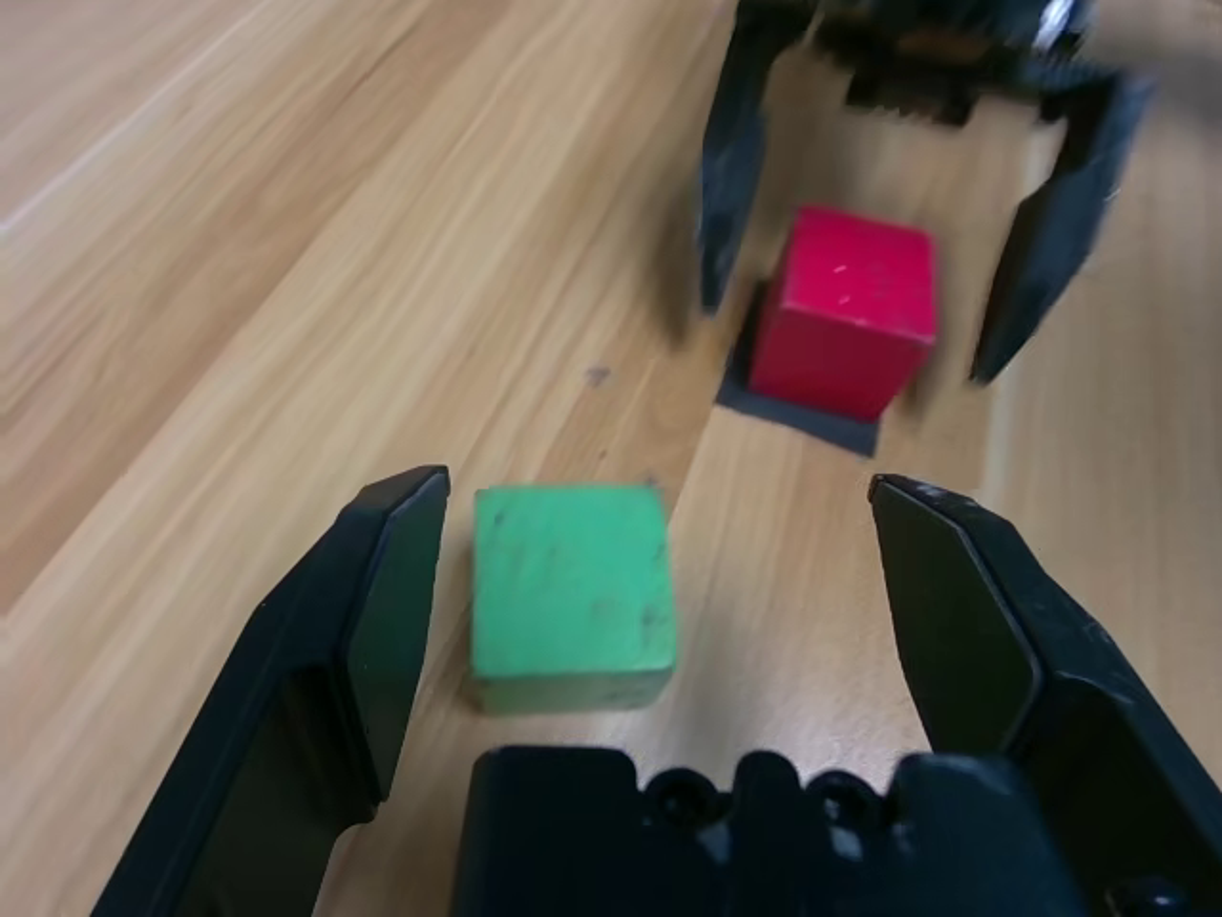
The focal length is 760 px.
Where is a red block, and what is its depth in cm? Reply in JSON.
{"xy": [846, 319], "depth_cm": 18.9}
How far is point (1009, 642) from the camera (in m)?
0.082
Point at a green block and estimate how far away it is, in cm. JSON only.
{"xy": [575, 597], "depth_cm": 14.8}
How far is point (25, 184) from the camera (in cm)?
24.7
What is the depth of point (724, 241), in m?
0.201
